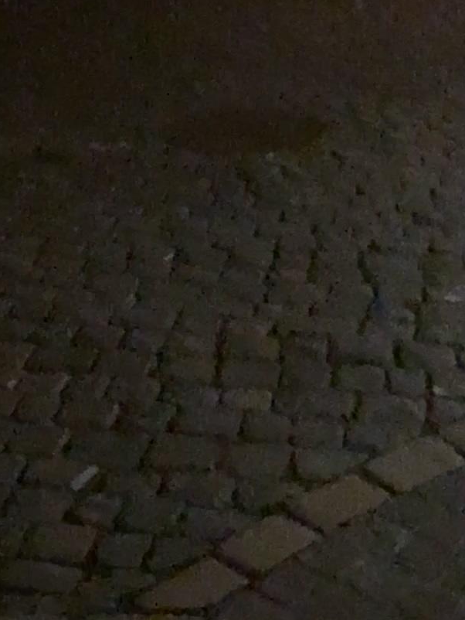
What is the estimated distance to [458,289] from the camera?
356cm

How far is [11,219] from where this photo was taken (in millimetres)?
4180

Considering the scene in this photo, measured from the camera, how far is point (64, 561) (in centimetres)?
247

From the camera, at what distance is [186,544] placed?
2.51 m

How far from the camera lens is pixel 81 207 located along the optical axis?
169 inches

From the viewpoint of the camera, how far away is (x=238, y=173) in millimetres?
4588

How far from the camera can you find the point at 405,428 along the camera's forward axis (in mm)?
2892

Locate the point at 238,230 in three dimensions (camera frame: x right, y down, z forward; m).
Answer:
(0.02, -0.26, 4.06)

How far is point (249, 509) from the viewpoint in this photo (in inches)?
103

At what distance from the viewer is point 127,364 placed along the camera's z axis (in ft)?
10.6
